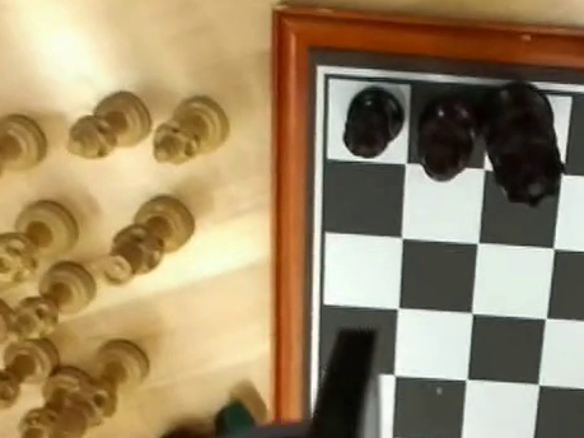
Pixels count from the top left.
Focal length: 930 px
| pixel 318,80 distance to camera | 46.4 cm. |
| depth at pixel 453,390 | 49.8 cm. |
| pixel 112,27 range from camera | 49.6 cm. |
| pixel 215,416 distance from viewpoint | 55.2 cm. |
